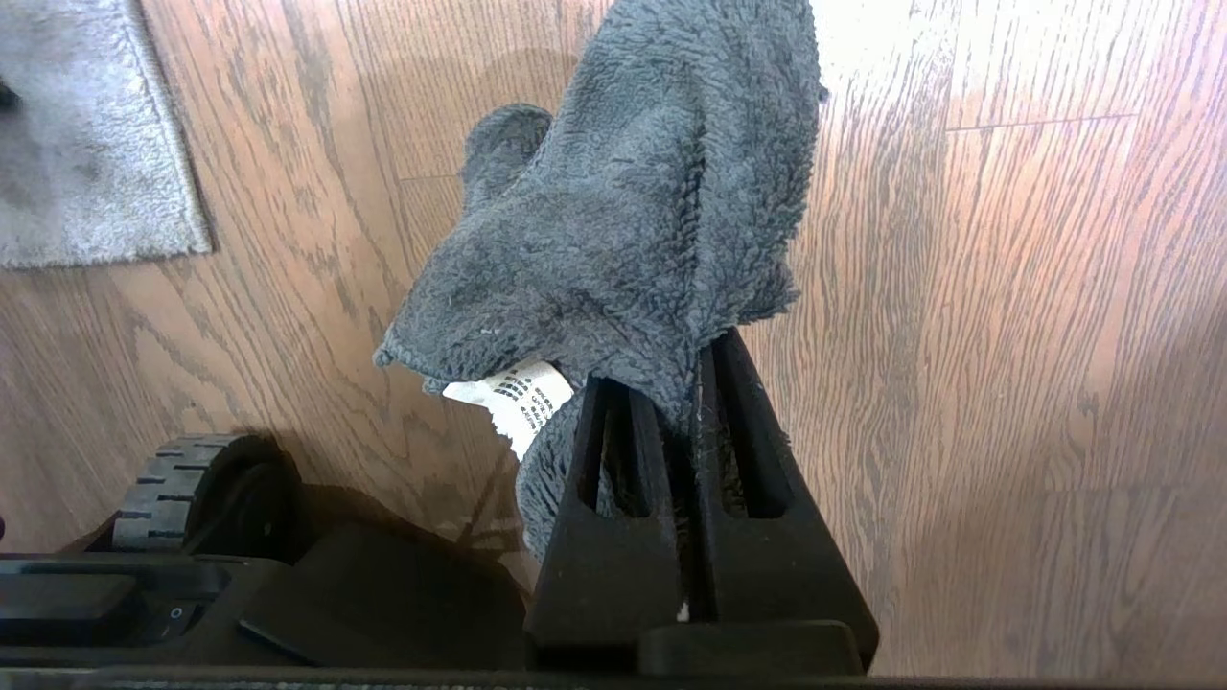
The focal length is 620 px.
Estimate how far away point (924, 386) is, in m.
0.456
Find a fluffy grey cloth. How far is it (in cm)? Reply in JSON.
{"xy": [100, 204], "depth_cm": 41.3}
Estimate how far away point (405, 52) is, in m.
0.382
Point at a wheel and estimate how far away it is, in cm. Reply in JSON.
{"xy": [194, 494], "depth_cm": 44.3}
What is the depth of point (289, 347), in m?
0.468
